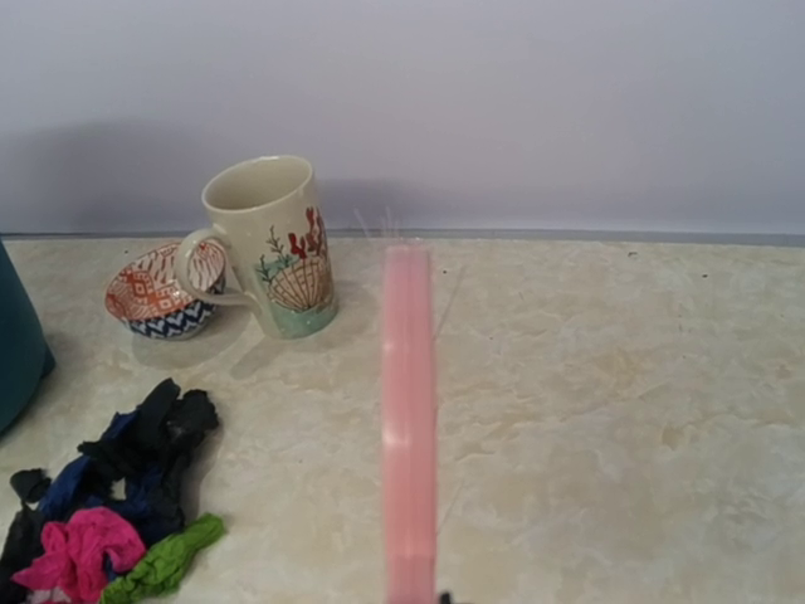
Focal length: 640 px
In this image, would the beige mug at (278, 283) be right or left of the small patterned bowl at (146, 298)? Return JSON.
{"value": "right"}
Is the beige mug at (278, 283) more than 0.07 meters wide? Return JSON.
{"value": true}
